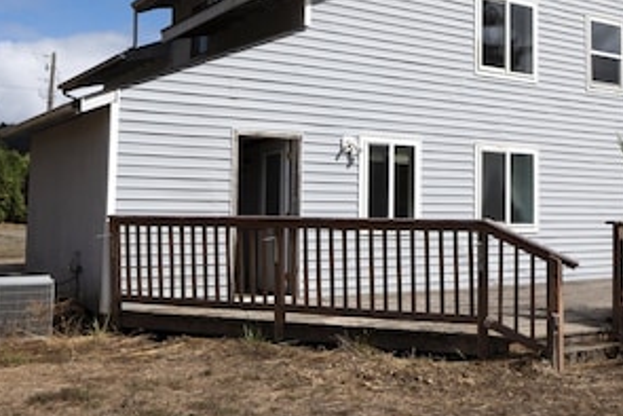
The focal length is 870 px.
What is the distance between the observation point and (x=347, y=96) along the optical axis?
1169cm

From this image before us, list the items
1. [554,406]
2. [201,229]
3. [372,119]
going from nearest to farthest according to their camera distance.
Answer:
[554,406] → [201,229] → [372,119]

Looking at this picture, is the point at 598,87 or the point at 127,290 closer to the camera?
the point at 127,290

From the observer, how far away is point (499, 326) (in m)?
8.12

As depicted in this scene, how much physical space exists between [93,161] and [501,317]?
545cm

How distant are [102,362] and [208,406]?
7.00ft

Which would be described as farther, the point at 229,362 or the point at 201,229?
the point at 201,229

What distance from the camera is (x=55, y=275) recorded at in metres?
13.0

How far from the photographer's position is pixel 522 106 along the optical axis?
13213mm

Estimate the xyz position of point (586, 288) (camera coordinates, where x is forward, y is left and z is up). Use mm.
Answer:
(12574, -4052, -1184)

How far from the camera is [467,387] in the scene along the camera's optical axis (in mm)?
7207

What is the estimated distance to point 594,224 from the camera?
14027 mm

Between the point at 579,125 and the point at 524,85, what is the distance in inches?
53.3

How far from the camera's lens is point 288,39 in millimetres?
11209

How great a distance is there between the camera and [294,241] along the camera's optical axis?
29.9 ft

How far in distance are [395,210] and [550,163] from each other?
9.98 feet

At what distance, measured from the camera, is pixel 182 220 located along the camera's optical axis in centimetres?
947

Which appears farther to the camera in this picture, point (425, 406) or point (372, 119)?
point (372, 119)

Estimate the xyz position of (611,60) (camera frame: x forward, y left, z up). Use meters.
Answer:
(14.27, -5.13, 2.52)

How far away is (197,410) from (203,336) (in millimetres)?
2927

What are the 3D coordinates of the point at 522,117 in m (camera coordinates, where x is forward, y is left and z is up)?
(13.20, -3.29, 1.42)

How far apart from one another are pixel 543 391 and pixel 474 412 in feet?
2.97

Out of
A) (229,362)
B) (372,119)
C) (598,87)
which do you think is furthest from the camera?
(598,87)
